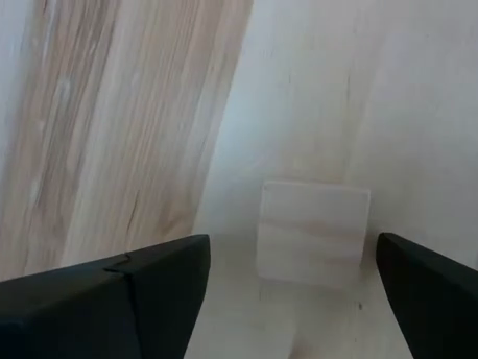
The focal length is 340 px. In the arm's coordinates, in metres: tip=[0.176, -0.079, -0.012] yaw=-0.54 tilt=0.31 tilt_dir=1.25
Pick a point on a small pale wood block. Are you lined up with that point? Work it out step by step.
Small pale wood block: at (313, 217)
Where the gripper would land: (293, 250)
Offset right in the picture ≈ 0.006 m
Offset up in the picture ≈ 0.012 m
Picture right, in the arm's axes = (cos(yaw), sin(yaw)) = (cos(-0.54), sin(-0.54)) = (0.858, -0.514)
Picture up, in the arm's axes = (-sin(yaw), cos(yaw)) = (0.514, 0.858)
Move = offset right × picture right + offset up × picture up = 0.006 × (0.858, -0.514) + 0.012 × (0.514, 0.858) = (0.011, 0.007) m
Target = tip + move = (0.176, -0.079) + (0.011, 0.007) = (0.187, -0.072) m
Length of the move = √(0.011² + 0.007²) = 0.013 m
Lined up (within 0.02 m)? 0.013 < 0.02, so yes
